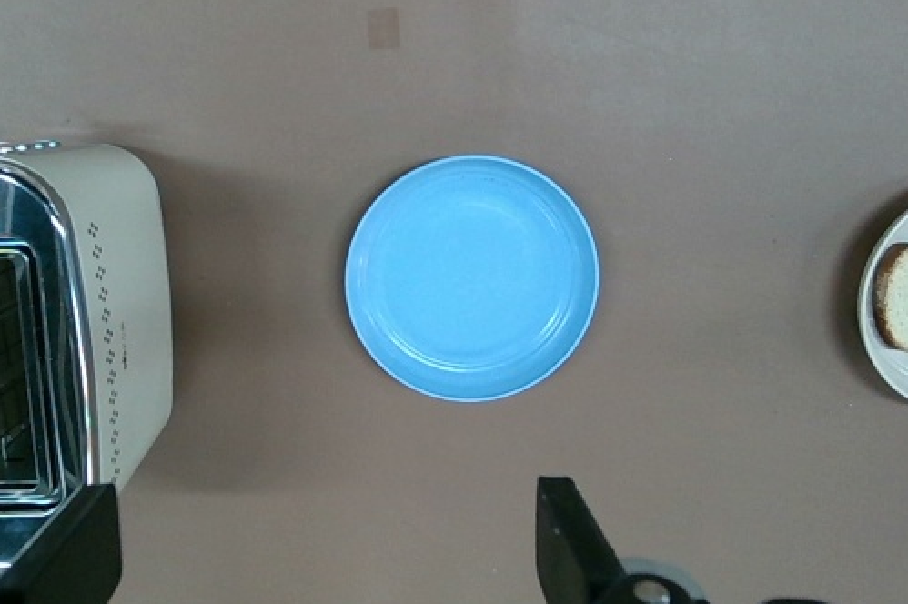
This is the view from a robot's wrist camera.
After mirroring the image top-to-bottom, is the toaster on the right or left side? Left.
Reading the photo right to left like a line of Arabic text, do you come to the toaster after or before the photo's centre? After.
